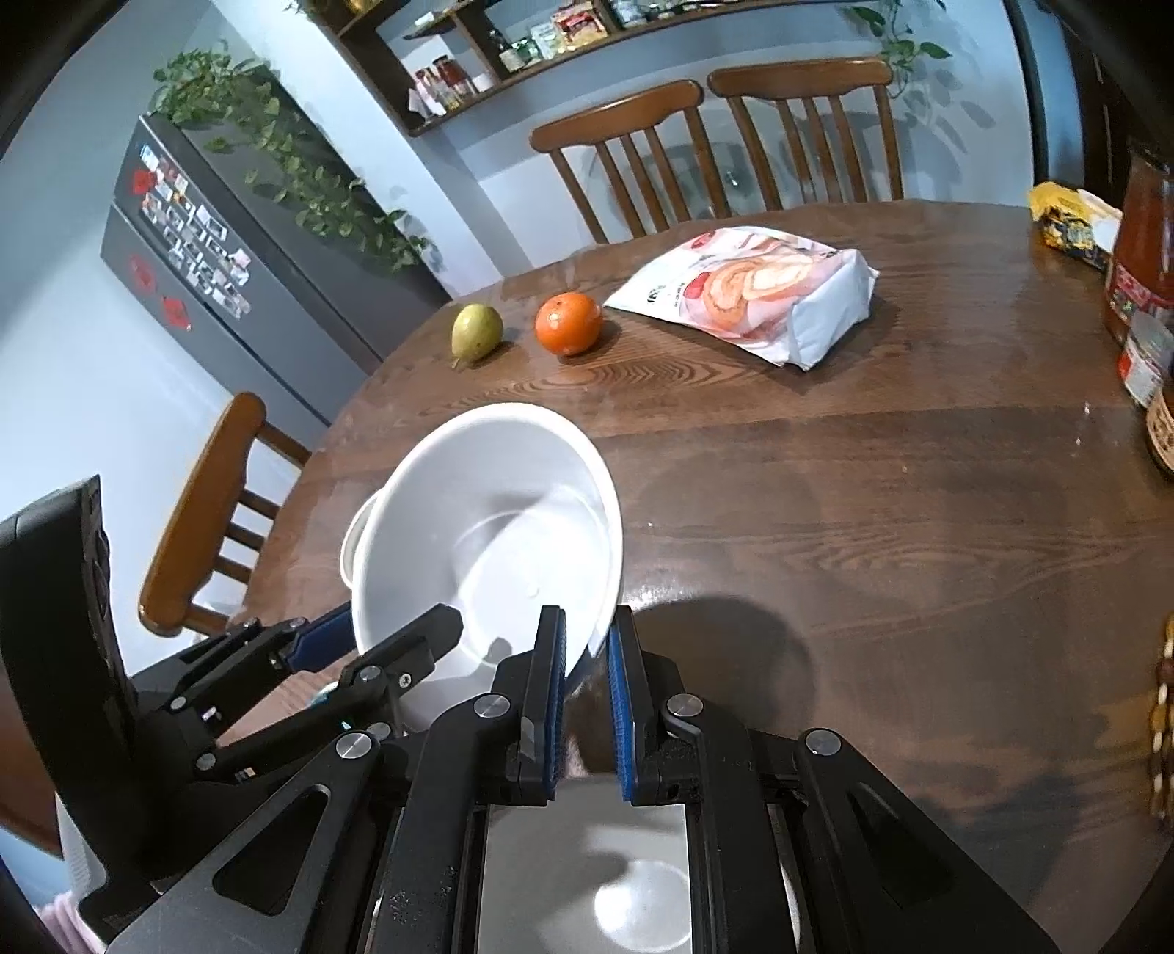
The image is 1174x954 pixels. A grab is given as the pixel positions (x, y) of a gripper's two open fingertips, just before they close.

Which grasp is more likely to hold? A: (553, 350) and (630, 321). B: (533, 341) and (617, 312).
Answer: B

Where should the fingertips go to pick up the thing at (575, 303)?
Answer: [[536, 347], [610, 316]]

